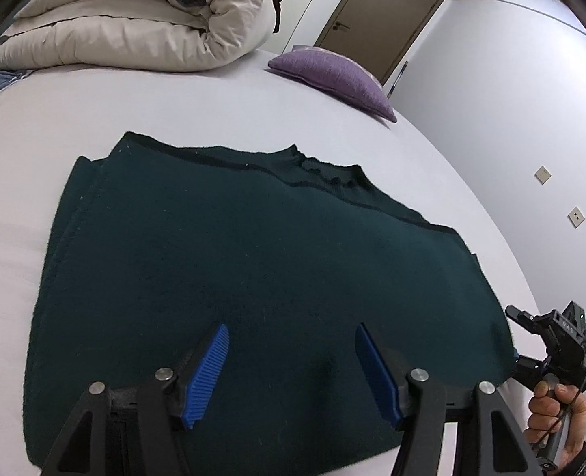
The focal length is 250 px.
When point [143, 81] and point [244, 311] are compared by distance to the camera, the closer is point [244, 311].
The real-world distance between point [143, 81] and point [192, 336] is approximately 45 cm.
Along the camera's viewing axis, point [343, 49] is 205 cm out.
